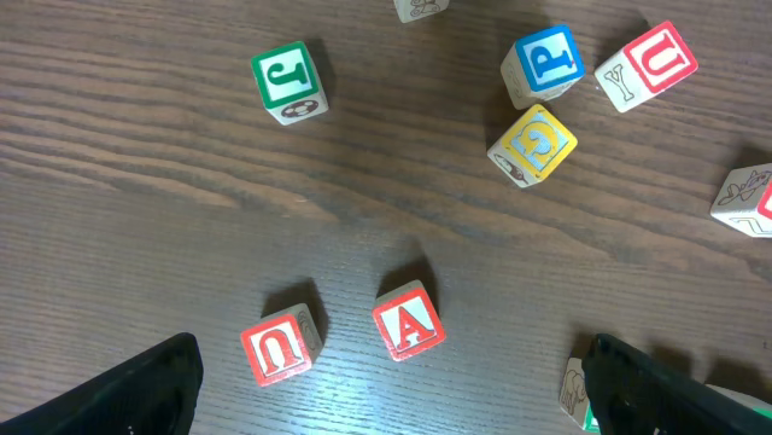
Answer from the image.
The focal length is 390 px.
(1) The wooden cube near <534, 145> width?
a: 3.8 centimetres
b: 7.1 centimetres
Solution: a: 3.8 centimetres
(2) What depth would a depth sensor at the camera report for the wooden cube near <534, 145>?
a: 20.1 centimetres
b: 10.6 centimetres
c: 37.9 centimetres
Solution: a: 20.1 centimetres
(3) How far off is the block near <655, 61> from whoever took this picture?
a: 10.5 centimetres
b: 5.5 centimetres
c: 38.5 centimetres
d: 20.1 centimetres
Solution: d: 20.1 centimetres
